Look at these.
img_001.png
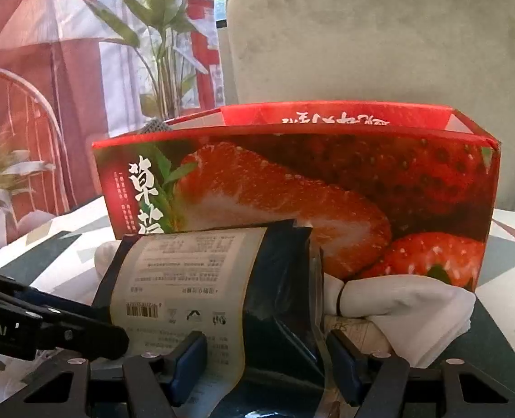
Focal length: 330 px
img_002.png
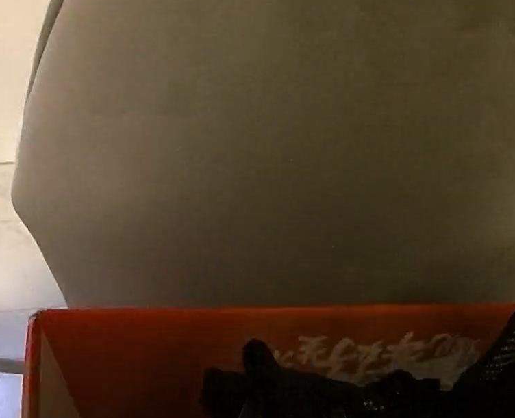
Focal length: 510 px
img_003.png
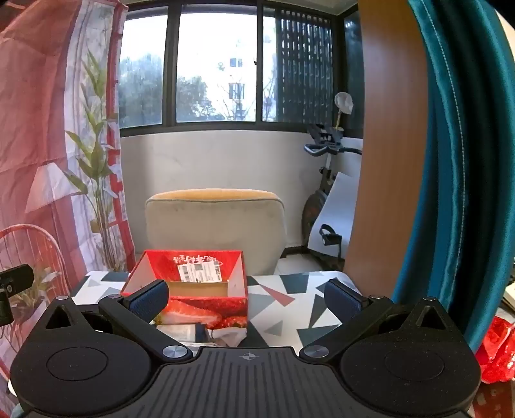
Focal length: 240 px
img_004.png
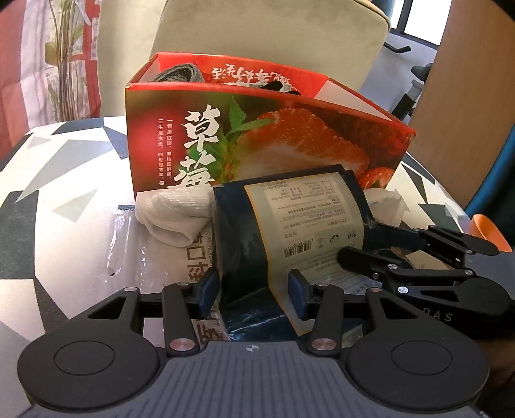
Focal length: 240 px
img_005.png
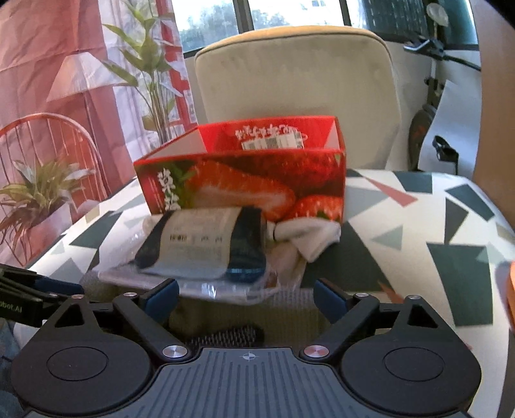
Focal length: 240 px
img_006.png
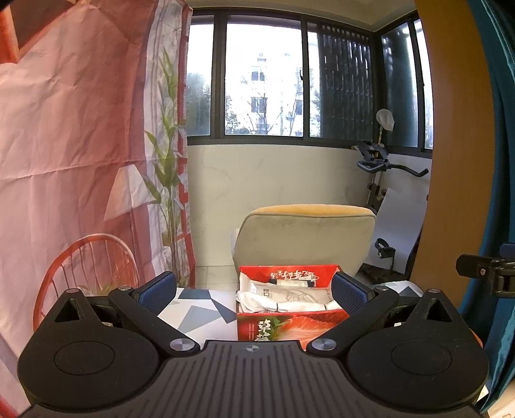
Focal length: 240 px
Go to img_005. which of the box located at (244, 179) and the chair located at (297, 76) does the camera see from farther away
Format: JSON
{"value": "chair"}
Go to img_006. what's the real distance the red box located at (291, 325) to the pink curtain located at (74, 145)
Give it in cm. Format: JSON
{"value_cm": 59.1}
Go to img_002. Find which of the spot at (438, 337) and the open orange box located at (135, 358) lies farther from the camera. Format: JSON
{"value": "spot at (438, 337)"}
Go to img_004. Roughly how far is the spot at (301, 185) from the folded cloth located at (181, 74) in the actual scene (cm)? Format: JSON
{"value_cm": 13.8}
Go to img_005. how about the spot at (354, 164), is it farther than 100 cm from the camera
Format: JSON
{"value": false}
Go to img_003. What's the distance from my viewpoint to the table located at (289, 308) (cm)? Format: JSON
{"value_cm": 65.9}
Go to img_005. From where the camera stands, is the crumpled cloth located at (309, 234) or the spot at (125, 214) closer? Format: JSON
{"value": "crumpled cloth located at (309, 234)"}
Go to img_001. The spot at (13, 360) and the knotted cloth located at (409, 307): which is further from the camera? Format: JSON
{"value": "spot at (13, 360)"}
